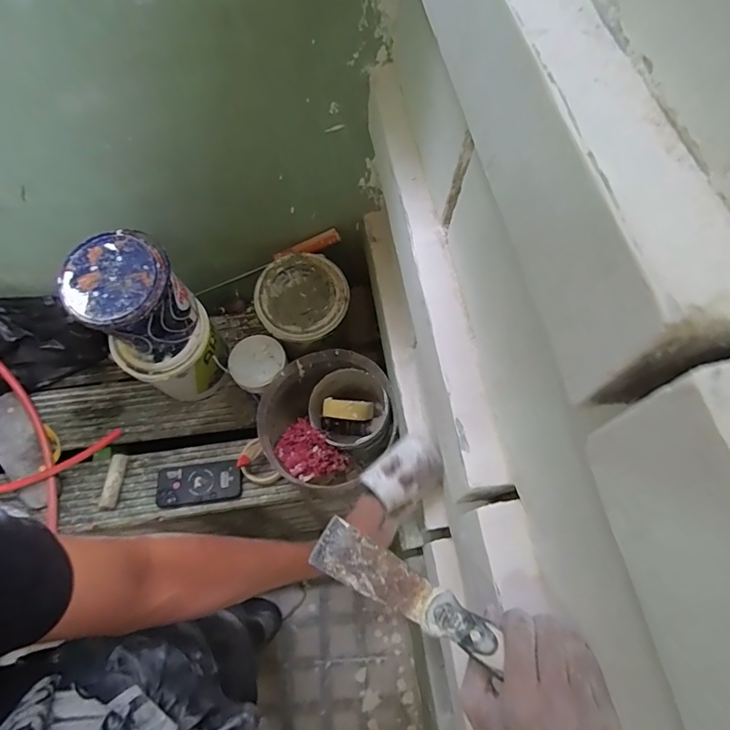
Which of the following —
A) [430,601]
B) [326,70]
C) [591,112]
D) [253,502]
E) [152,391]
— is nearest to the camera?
[591,112]

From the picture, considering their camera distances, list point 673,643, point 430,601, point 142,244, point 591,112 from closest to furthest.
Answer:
point 673,643
point 591,112
point 430,601
point 142,244

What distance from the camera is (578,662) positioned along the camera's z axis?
0.951 ft

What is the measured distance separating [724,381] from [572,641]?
239mm

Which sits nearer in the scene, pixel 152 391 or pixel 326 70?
pixel 326 70

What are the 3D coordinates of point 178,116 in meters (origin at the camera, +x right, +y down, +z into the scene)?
(-0.262, -0.350, 0.648)

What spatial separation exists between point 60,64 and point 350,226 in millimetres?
490

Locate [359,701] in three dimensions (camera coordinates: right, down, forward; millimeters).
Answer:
(-15, 879, 1202)

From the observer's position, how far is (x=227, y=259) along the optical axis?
91.5cm

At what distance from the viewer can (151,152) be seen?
2.261ft

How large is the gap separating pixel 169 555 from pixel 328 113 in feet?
2.021

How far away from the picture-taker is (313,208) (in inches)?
33.34

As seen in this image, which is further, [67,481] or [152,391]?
[152,391]

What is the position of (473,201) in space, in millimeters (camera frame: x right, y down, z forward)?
(101, -152, 428)

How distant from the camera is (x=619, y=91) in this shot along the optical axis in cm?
19.4

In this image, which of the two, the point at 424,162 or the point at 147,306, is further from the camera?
the point at 147,306

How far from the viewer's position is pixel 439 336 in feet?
1.521

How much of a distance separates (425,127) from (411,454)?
408 mm

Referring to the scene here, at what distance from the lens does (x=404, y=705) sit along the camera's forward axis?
119.2 cm

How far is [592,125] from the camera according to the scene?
0.185 metres

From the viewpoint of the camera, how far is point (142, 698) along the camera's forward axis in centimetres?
37.4

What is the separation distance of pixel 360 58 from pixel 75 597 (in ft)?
2.221
